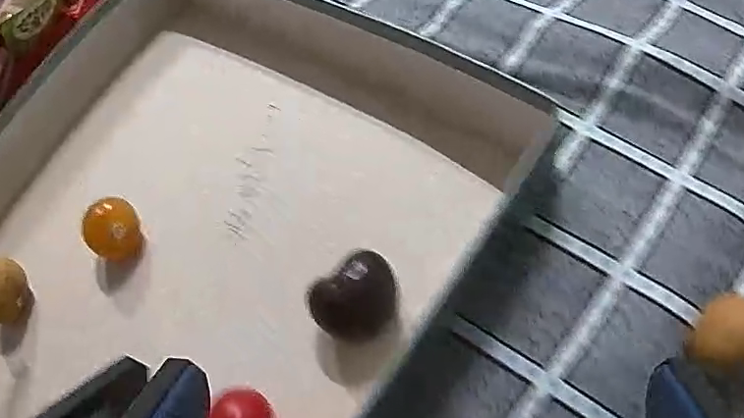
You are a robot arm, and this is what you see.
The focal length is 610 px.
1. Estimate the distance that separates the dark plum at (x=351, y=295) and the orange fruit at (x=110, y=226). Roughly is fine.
Measured point to point, the dark plum and the orange fruit are 101 mm apart.
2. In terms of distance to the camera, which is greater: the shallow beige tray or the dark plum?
When the shallow beige tray and the dark plum are compared by camera distance, the farther is the shallow beige tray.
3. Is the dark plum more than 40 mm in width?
no
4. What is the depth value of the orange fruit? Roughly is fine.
Seen from the camera, the orange fruit lies at a depth of 203 mm.
